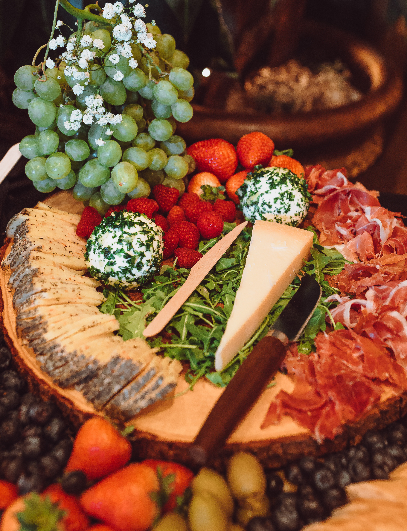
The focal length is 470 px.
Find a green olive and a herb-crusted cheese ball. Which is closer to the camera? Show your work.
Green olive: pixel (246, 479), depth ≈ 28.1 cm
Herb-crusted cheese ball: pixel (124, 249), depth ≈ 36.2 cm
Depths: 28.1 < 36.2
Answer: green olive
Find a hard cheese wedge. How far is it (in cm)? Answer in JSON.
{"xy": [262, 281], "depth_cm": 35.5}
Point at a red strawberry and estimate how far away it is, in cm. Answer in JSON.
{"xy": [98, 449], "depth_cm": 28.0}
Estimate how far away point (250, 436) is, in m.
0.296
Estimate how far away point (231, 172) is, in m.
0.485
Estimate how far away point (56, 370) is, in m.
0.309
